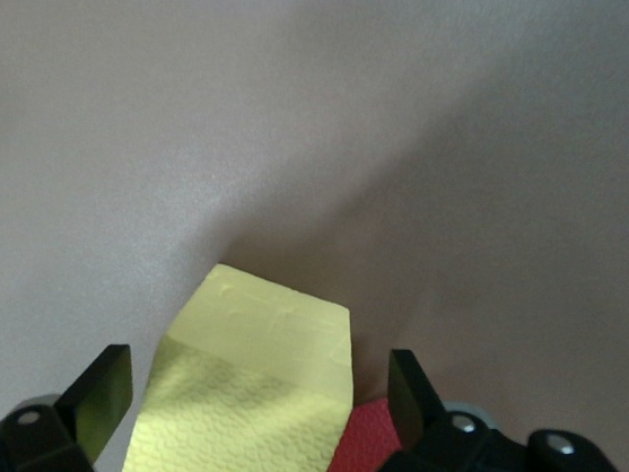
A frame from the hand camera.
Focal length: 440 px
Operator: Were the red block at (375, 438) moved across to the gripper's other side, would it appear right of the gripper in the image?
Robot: no
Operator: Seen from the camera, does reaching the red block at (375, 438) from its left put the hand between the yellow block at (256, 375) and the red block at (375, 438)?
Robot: yes
